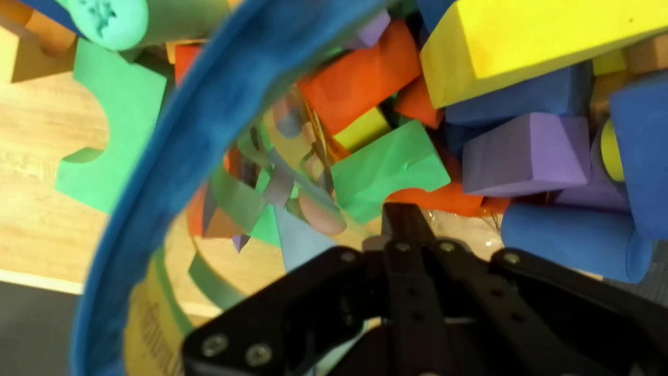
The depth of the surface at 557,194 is 26 centimeters.
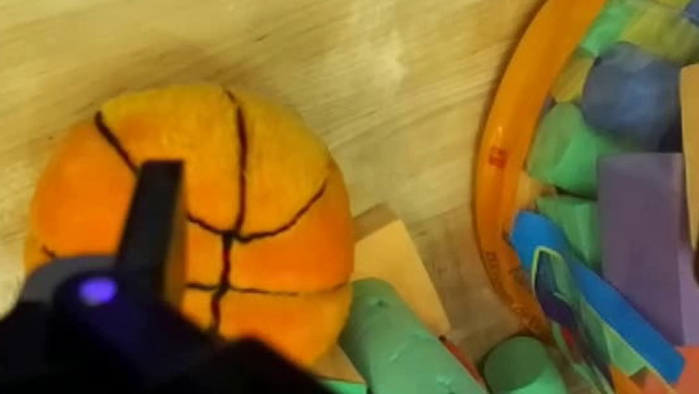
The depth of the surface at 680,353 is 40 centimeters.
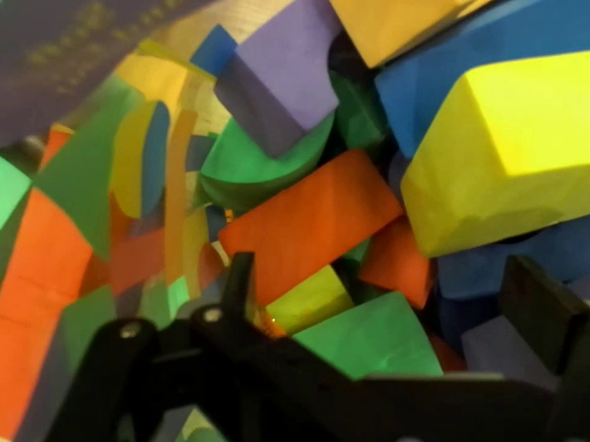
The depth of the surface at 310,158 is 19 centimeters.
